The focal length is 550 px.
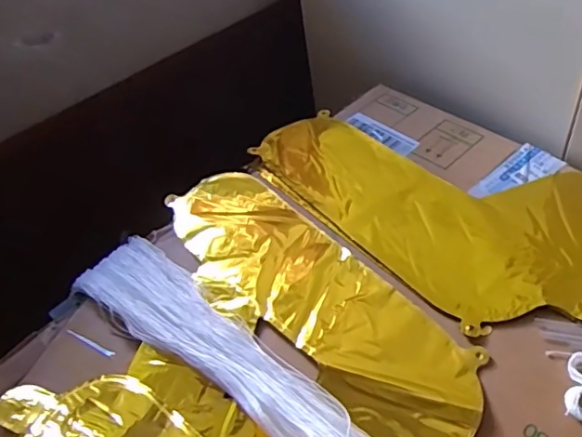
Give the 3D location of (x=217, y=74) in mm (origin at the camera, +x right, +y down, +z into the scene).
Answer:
(-136, -268, 1042)

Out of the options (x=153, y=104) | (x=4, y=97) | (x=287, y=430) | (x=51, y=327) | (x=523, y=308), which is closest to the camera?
(x=287, y=430)

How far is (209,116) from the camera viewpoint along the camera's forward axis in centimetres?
106.9

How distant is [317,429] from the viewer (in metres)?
0.39

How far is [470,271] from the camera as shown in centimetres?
49.8

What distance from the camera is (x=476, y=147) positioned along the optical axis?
63.1 centimetres

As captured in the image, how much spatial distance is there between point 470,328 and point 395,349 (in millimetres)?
66

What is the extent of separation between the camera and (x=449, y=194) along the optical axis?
0.58m

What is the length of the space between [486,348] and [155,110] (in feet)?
2.45

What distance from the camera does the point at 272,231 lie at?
55.7 centimetres

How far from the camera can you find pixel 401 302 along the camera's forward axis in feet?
1.58

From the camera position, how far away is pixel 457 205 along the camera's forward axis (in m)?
0.56

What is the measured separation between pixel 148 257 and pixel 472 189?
340 millimetres

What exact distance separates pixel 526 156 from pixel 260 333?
1.173 ft

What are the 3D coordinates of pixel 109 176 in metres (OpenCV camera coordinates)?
(-0.324, -0.076, 1.015)

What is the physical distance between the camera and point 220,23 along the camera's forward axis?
3.511 feet

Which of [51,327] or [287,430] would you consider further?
[51,327]

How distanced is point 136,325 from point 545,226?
0.39m

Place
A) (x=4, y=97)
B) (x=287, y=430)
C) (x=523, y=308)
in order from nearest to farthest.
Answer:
(x=287, y=430) < (x=523, y=308) < (x=4, y=97)

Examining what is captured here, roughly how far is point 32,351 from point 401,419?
1.132ft

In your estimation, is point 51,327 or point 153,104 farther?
point 153,104

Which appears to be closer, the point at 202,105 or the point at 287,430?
the point at 287,430

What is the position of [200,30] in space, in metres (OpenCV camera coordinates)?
(-0.169, -0.356, 1.059)
